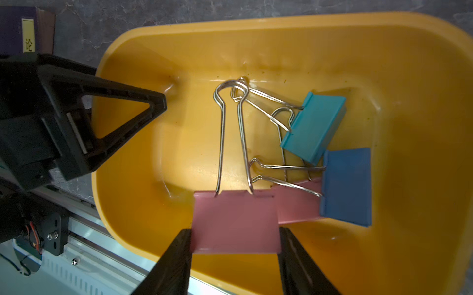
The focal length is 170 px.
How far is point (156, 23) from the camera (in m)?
0.20
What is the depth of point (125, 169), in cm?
17.3
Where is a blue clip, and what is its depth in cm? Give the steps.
Position in the image: (314, 126)
Endpoints: (297, 114), (333, 133)
Span in the image = sqrt((333 - 297)**2 + (133 - 114)**2) = 41 px
Real span ~ 3.4 cm
Distance from the camera = focal length * real span / span in the image = 170 * 3.4 / 41 = 14.1 cm
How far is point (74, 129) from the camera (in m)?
0.11
